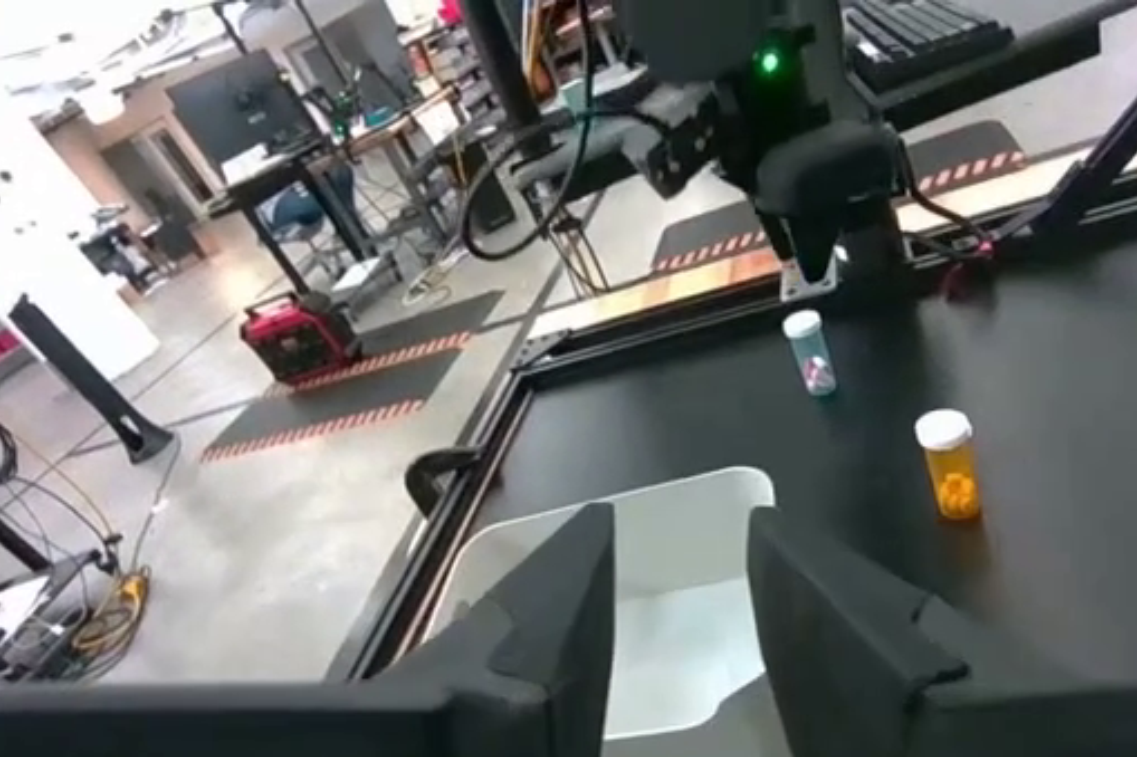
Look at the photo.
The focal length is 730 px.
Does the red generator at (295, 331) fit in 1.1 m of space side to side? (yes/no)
yes
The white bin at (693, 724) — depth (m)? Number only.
0.31
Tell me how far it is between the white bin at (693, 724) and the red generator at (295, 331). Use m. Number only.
3.63
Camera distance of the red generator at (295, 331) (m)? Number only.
3.53
